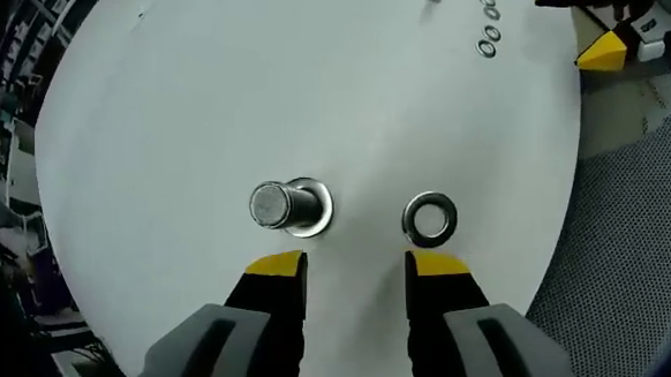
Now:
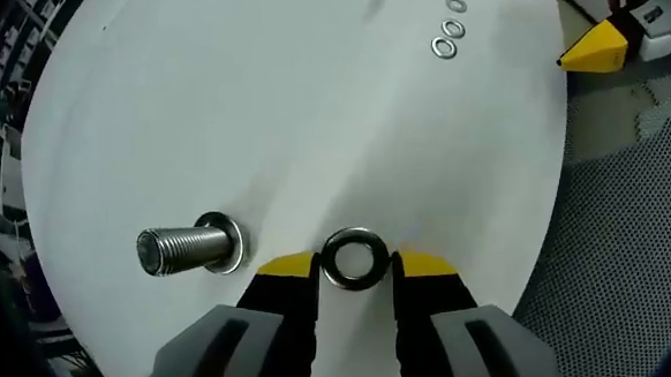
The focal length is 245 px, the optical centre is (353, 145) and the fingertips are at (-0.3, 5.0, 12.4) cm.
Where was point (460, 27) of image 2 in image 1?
[496, 31]
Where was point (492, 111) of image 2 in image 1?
[524, 101]
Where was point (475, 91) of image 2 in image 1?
[510, 85]
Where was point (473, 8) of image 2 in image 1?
[504, 15]
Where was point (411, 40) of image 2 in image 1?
[459, 43]
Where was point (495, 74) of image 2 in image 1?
[524, 71]
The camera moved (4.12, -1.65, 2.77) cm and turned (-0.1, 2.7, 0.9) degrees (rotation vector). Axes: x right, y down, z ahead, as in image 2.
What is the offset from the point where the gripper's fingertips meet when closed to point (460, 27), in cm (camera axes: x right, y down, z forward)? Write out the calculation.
Match in image 1: (496, 31)
Lens distortion: too large to triangulate
Depth by eye ~ 16.4 cm
Right of the camera ~ 8.5 cm
Down from the camera ~ -9.3 cm
Offset = (right, down, depth) - fingertips = (8.5, -9.3, 16.4) - (-0.3, 5.0, 12.4) = (8.8, -14.3, 4.0) cm
Between the fingers? no
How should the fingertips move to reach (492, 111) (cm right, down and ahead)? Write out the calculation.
Match in image 1: (524, 101)
Lens distortion: too large to triangulate
Depth by eye ~ 14.6 cm
Right of the camera ~ 9.5 cm
Down from the camera ~ -2.3 cm
Offset = (right, down, depth) - fingertips = (9.5, -2.3, 14.6) - (-0.3, 5.0, 12.4) = (9.8, -7.3, 2.2) cm
Between the fingers? no
